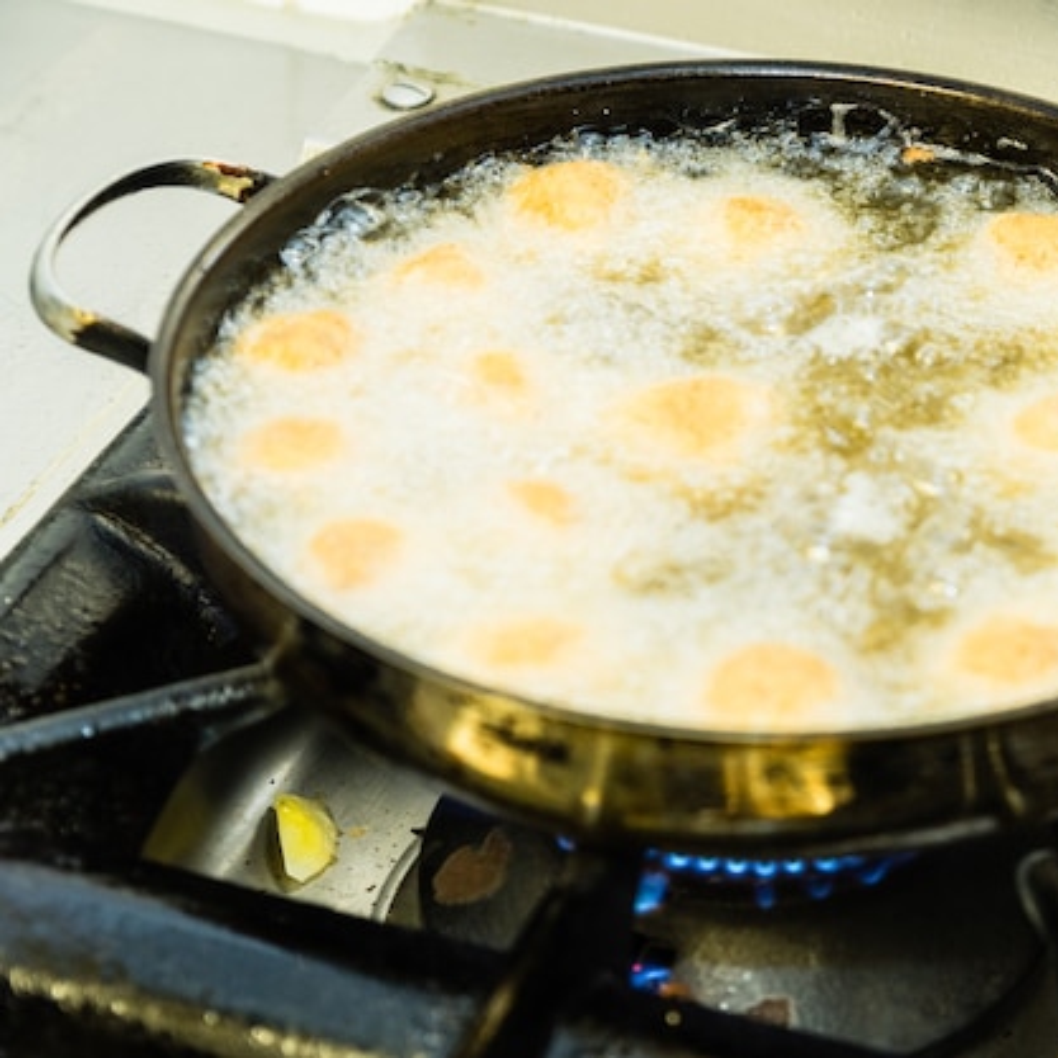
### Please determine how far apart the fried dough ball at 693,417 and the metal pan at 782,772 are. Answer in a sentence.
Between the fried dough ball at 693,417 and the metal pan at 782,772, the distance is 18.8 cm.

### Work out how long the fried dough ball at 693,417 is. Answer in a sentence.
In real life, the fried dough ball at 693,417 is about 5.0 cm long.

